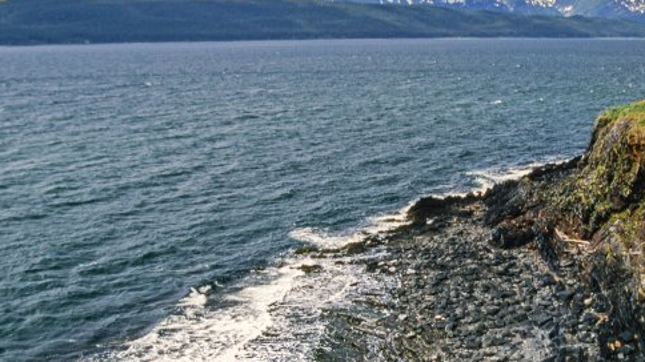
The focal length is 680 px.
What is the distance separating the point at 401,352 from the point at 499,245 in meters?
15.6

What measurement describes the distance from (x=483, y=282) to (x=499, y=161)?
35492 mm

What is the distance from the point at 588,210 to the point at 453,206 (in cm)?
1379

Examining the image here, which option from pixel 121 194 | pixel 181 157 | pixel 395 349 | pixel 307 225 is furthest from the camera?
pixel 181 157

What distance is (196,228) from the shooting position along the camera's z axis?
5533 cm

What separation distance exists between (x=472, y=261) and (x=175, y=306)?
18676 mm

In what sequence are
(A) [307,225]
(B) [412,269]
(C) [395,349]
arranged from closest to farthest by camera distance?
(C) [395,349] → (B) [412,269] → (A) [307,225]

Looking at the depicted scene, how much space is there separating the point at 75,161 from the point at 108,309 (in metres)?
42.9

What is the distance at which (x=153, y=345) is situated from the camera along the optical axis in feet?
121

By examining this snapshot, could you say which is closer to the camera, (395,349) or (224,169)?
(395,349)

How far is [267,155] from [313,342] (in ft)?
157

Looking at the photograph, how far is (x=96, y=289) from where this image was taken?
44727 mm

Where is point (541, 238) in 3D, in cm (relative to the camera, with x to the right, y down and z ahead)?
(1507, 400, 4489)

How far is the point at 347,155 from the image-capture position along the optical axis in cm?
7921

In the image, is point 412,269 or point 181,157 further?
point 181,157

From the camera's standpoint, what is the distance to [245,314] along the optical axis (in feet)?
130

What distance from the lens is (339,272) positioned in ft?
147

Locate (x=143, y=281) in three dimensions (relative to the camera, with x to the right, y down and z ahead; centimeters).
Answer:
(-1133, 653, 4551)

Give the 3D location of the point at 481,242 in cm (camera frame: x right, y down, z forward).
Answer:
(1133, 442, 4688)

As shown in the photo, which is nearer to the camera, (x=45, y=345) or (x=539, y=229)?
(x=45, y=345)

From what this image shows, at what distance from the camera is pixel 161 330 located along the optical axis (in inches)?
1517

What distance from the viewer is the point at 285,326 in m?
37.5

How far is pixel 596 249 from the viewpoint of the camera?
39.4 metres
